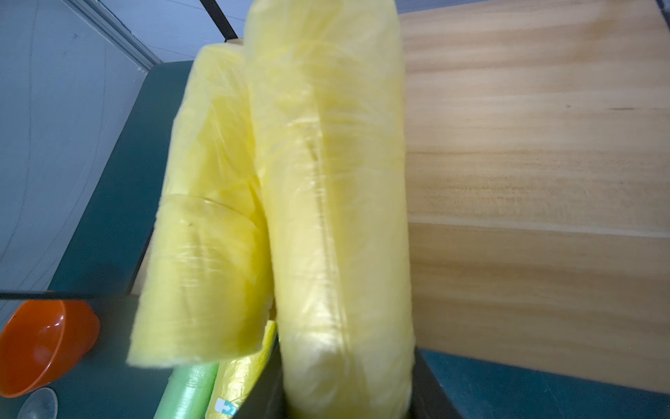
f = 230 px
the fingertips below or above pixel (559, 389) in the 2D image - Above.
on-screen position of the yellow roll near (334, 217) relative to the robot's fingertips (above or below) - Above.
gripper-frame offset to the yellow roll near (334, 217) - 6 mm to the left, then 59 mm up, then 11 mm back.
